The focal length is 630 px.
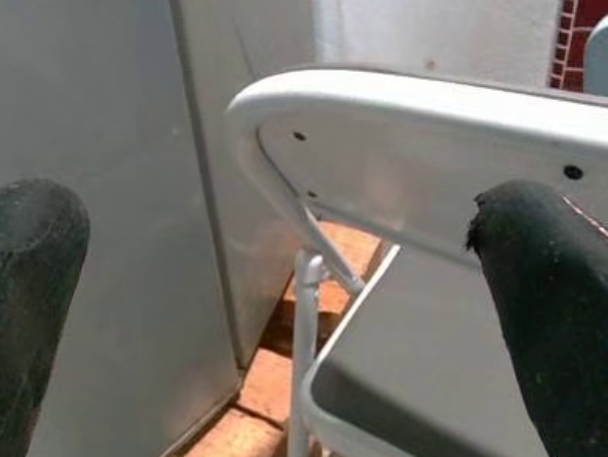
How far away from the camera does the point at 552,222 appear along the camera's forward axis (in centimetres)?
8.6

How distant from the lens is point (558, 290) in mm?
82

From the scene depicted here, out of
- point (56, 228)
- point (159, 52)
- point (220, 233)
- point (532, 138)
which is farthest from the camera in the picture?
point (220, 233)

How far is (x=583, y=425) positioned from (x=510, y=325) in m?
0.019

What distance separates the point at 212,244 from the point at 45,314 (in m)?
0.596

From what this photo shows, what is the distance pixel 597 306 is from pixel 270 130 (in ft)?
0.964

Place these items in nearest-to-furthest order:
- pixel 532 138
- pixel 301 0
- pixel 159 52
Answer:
pixel 532 138 < pixel 159 52 < pixel 301 0

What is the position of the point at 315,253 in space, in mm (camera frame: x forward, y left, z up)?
(547, -9, -21)

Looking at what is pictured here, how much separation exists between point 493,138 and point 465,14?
24.11 inches

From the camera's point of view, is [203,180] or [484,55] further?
[484,55]

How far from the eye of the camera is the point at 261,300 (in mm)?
823

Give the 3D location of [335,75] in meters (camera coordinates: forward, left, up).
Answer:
(0.296, -0.015, 0.072)

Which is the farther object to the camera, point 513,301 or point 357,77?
point 357,77

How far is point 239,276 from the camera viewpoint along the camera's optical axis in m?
0.744

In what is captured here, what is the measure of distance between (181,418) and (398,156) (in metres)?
0.529

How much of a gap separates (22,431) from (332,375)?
20.29 inches

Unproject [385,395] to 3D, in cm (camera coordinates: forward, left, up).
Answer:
(55.3, -6.8, -14.1)

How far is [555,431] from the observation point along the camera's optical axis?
85 mm

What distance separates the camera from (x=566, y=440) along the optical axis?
0.272 ft

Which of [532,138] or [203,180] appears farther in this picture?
[203,180]

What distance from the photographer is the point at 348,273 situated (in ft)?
1.961

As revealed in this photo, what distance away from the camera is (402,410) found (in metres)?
0.540

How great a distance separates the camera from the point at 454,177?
0.305 m
